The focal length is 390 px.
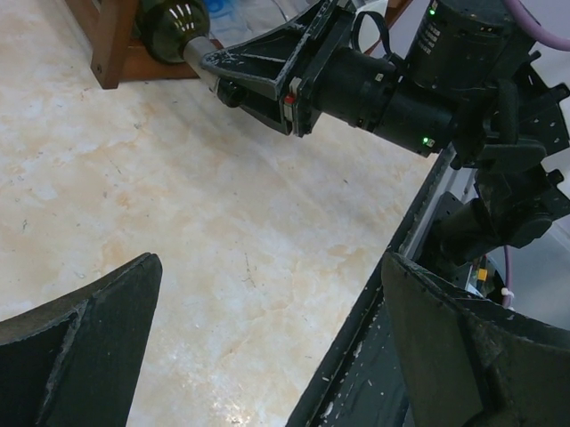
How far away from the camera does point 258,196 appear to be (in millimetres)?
384

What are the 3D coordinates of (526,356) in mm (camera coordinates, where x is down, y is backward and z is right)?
(24, -66, 41)

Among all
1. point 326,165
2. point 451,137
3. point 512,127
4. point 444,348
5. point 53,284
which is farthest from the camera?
point 326,165

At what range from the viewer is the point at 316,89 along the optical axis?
308 mm

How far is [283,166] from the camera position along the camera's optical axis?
0.427m

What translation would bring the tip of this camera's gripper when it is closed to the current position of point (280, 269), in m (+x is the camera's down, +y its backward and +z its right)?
(0.031, -0.200, 0.001)

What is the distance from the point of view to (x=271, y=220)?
0.376 metres

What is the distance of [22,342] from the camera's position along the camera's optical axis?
67 millimetres

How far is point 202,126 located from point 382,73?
0.188 metres

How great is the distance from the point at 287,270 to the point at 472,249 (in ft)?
0.780

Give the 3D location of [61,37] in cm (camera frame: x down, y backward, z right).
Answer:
(-17.2, -36.4, -21.9)

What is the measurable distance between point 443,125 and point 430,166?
330 mm

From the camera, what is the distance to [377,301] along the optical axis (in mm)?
389

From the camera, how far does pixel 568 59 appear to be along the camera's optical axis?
29.2 cm

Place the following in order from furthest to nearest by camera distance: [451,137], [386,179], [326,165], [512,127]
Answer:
[386,179] > [326,165] > [451,137] > [512,127]

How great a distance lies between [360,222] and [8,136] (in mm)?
345

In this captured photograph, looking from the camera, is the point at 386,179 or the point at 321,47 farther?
the point at 386,179

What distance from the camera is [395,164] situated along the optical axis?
1.827 feet

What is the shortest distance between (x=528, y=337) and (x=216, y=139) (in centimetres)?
35.9

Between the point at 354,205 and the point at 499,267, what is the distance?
0.801 feet

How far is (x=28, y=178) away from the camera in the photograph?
0.900 feet

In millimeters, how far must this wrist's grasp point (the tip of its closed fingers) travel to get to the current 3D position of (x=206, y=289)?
167

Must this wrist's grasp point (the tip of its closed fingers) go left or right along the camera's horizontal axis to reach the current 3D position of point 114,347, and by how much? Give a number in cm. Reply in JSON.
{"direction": "left", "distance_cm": 4.1}

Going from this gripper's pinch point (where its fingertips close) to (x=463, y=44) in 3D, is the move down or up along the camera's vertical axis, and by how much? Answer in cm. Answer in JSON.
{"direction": "up", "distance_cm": 12.7}

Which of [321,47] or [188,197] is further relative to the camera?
[188,197]

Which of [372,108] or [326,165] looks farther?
[326,165]

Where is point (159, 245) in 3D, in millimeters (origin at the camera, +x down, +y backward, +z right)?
(25, -301, -99)
